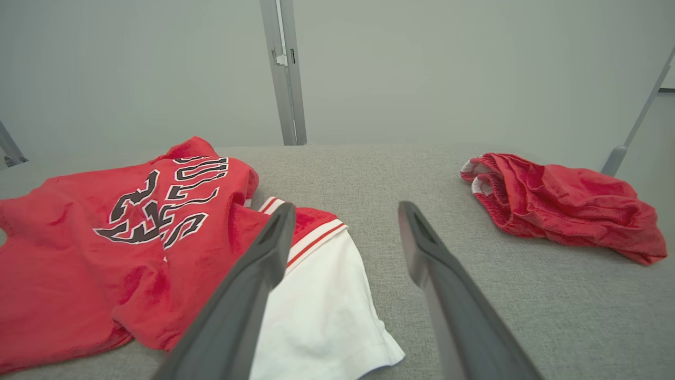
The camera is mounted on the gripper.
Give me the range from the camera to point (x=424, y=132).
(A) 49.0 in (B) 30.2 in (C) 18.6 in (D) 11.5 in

B

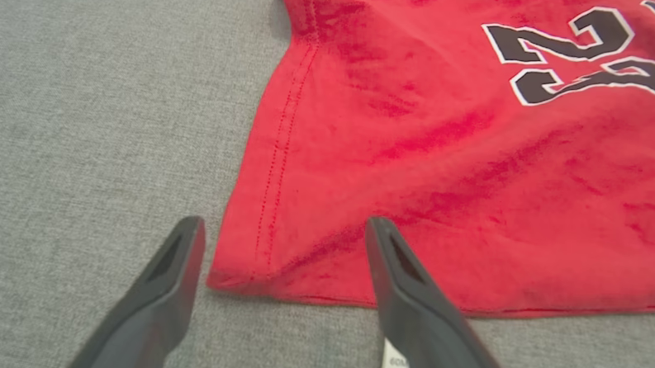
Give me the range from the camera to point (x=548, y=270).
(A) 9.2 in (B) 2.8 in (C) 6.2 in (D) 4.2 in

C

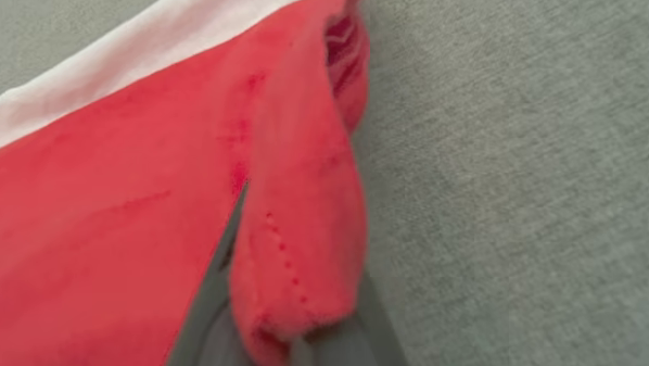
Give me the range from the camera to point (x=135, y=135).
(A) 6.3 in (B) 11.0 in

A

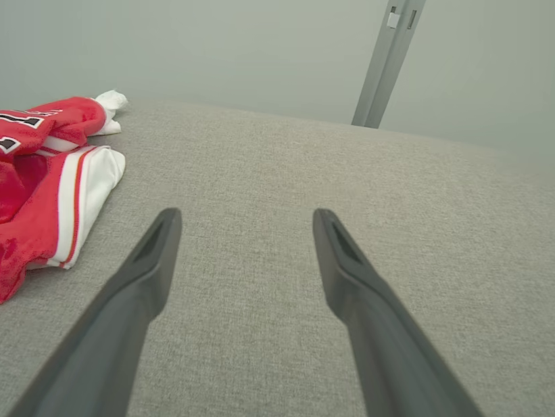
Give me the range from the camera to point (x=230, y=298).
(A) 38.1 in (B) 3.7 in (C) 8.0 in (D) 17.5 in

C

